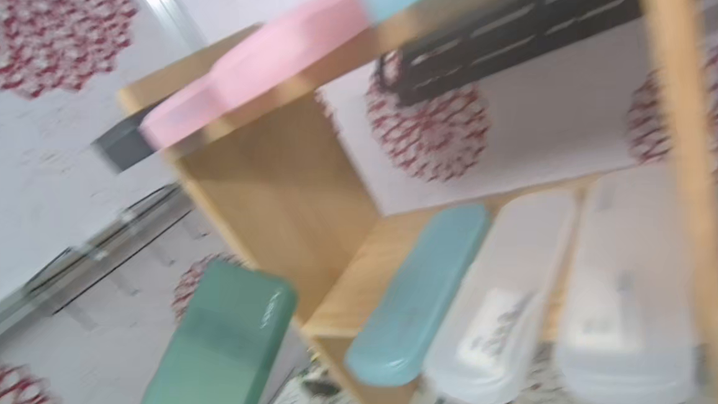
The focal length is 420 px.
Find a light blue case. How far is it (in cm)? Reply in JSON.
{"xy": [390, 346], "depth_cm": 34.2}
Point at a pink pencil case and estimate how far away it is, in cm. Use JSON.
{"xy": [287, 46], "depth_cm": 18.0}
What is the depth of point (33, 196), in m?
0.589
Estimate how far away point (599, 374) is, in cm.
23.5
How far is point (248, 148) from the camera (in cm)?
42.9
